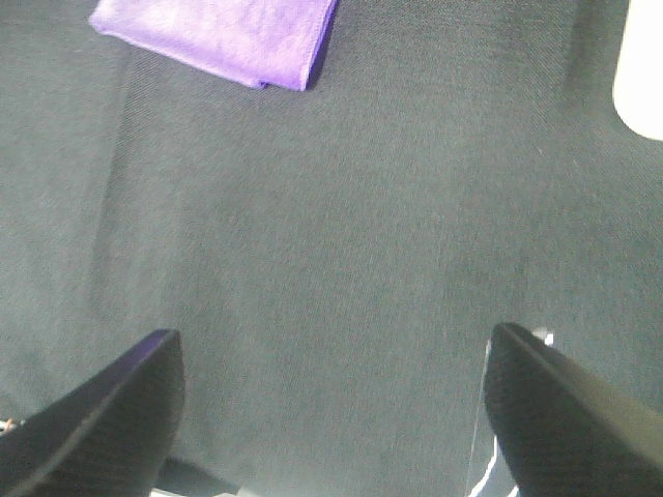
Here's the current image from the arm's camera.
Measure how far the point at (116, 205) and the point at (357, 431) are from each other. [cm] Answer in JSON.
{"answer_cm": 26.3}
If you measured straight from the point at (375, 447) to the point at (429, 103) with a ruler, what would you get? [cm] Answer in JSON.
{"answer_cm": 26.4}
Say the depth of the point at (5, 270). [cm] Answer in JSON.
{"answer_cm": 43.8}
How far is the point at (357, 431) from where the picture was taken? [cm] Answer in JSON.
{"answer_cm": 39.8}
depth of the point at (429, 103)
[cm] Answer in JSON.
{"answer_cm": 39.1}
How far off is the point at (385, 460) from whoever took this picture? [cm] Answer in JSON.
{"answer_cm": 39.5}
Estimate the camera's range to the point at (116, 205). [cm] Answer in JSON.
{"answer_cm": 42.5}
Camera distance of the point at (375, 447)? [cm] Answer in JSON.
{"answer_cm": 39.6}
